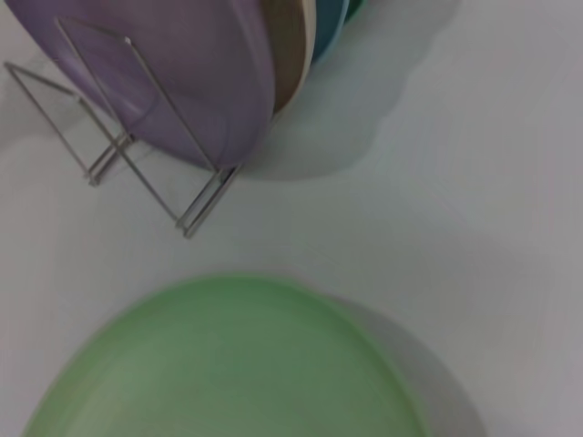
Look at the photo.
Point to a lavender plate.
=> <183, 74>
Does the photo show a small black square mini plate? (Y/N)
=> N
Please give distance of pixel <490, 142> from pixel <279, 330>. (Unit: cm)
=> 15.4cm
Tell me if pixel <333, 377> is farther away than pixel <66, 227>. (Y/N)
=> N
